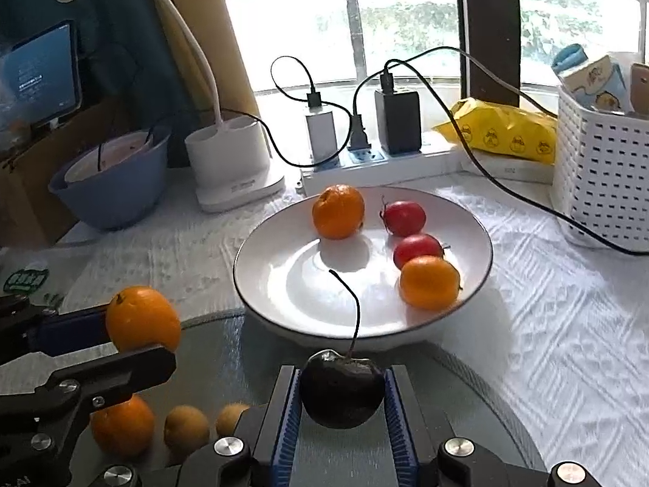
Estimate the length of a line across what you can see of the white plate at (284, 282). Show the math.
True size ≈ 16.8 cm
Edge pixels: (234, 276), (491, 261)
Size in pixels = √((491 − 234)² + (276 − 261)²) = 257 px
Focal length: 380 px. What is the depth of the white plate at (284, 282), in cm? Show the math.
Depth = focal length × true size ÷ size in pixels = 380 × 16.8 ÷ 257 = 24.8 cm
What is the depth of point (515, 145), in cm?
33.7
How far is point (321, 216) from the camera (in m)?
0.29
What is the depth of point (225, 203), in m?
0.38
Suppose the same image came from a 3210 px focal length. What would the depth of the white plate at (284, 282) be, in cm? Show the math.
Depth = focal length × true size ÷ size in pixels = 3210 × 16.8 ÷ 257 = 209.8 cm
